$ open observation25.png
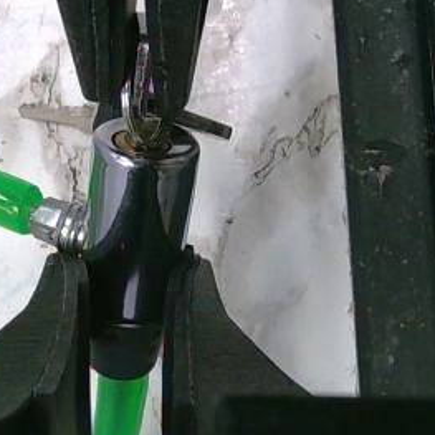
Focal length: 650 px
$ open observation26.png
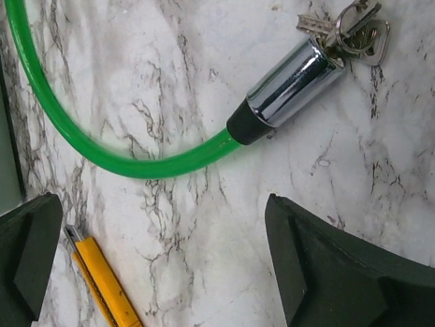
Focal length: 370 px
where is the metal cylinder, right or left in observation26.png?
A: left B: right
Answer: B
